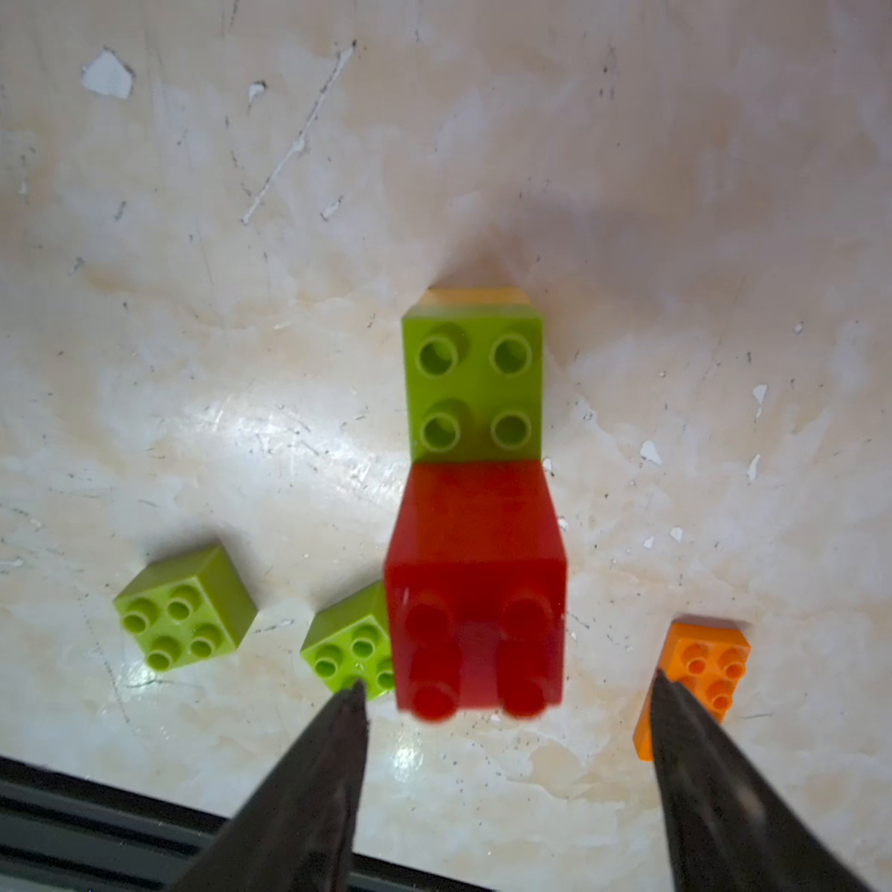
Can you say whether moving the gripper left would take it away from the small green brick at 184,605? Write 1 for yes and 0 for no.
0

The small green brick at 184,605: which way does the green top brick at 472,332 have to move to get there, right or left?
left

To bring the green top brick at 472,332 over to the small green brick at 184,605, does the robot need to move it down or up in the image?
down

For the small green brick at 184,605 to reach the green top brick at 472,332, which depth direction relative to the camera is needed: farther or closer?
closer

